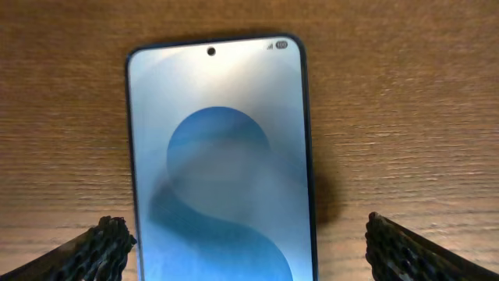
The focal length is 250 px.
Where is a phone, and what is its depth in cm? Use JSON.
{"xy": [222, 176], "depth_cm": 10.6}
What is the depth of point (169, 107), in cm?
10.7
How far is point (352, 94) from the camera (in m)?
0.11
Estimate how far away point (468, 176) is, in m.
0.11
